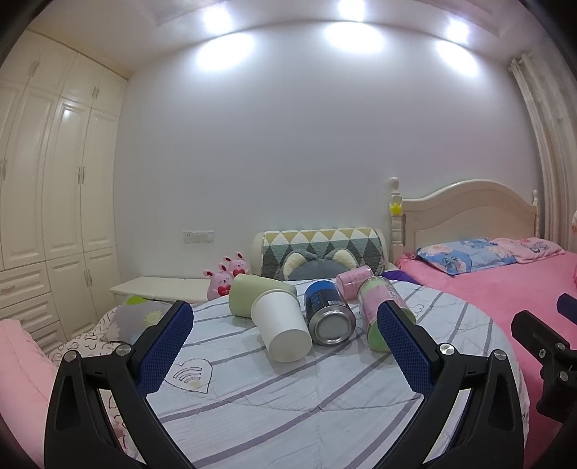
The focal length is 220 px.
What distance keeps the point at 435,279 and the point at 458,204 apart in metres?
0.71

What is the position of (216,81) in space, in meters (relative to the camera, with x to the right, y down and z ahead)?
(-0.511, -1.181, 1.331)

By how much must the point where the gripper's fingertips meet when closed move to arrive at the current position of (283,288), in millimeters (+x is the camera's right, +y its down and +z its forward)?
(0, 50, 227)

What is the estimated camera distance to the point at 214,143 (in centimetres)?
137.8

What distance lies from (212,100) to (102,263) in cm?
160.7

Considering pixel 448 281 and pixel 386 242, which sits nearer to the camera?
pixel 448 281

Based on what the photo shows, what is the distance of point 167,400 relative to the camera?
0.506ft

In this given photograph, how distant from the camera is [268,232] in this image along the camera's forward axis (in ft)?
4.32

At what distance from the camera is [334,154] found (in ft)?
4.18

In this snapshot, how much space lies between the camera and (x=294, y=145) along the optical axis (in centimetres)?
130.6

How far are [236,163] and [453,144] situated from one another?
154.4 centimetres

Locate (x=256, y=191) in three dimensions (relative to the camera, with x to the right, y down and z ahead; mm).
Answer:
(-175, -290, 1370)

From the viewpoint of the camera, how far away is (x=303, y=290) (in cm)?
50.2

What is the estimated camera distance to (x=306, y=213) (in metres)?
1.34

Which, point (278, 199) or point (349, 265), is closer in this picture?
point (349, 265)

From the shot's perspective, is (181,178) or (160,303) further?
(181,178)

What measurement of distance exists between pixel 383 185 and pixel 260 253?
2.781ft

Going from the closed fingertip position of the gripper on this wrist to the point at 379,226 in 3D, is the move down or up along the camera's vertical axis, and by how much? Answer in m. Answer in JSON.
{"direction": "up", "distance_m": 0.103}

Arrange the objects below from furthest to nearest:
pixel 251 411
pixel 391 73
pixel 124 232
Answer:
1. pixel 124 232
2. pixel 391 73
3. pixel 251 411

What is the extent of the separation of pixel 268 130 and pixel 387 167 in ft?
2.61

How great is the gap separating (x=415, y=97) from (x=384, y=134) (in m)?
0.45

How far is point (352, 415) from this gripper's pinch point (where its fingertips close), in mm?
136

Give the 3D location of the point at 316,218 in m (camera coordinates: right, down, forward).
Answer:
(0.196, -0.113, 1.332)

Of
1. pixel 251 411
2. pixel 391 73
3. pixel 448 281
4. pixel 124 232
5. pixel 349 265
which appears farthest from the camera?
pixel 124 232

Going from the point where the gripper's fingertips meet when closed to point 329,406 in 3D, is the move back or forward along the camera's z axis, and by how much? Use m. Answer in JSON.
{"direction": "forward", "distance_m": 0.027}

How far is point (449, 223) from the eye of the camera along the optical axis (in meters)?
1.17

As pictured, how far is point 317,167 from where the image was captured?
130.0 cm
